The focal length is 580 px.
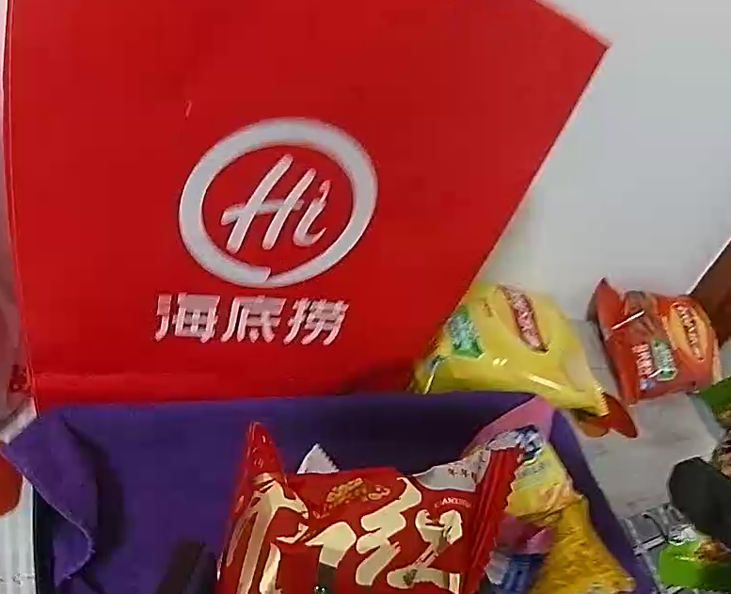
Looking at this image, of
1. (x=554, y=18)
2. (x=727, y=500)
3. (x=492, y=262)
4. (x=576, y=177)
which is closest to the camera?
(x=727, y=500)

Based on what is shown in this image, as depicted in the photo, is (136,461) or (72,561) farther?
(136,461)

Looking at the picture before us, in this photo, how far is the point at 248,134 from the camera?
214 mm

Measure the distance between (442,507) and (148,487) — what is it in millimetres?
229

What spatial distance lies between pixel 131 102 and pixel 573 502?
0.30 meters

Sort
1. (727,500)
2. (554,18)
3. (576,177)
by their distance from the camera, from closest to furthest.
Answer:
(727,500), (554,18), (576,177)

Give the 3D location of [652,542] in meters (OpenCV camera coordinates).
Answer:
(0.219, 0.171, 0.365)

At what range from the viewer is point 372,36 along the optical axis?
19.9 centimetres

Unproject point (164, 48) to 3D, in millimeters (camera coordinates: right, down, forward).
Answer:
(-66, -88, 178)

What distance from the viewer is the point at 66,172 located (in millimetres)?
195

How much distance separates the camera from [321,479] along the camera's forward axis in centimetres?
10.8

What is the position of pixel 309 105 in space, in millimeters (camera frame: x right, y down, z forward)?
(-20, -74, 214)

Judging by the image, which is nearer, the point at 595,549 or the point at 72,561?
the point at 72,561

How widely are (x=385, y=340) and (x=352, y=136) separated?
12.7 cm

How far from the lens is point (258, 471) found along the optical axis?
111 millimetres

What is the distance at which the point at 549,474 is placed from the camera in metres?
0.30

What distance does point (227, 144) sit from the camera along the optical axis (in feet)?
0.70

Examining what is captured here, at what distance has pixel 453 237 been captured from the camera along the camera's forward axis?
28.2 cm

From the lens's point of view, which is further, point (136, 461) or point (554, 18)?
point (136, 461)

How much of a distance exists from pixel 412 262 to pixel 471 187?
49 millimetres

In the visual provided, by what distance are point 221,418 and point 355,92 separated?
184mm

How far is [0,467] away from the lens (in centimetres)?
26.0

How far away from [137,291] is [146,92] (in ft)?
0.32
